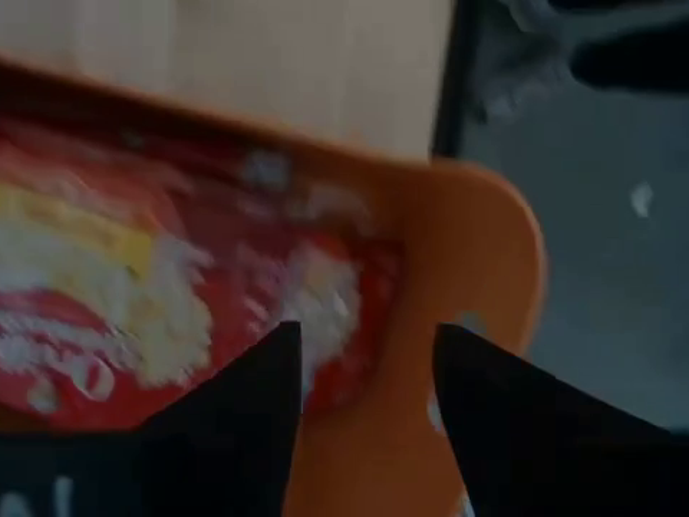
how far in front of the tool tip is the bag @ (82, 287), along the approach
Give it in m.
0.057
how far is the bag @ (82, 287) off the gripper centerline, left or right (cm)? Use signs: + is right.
-9.9
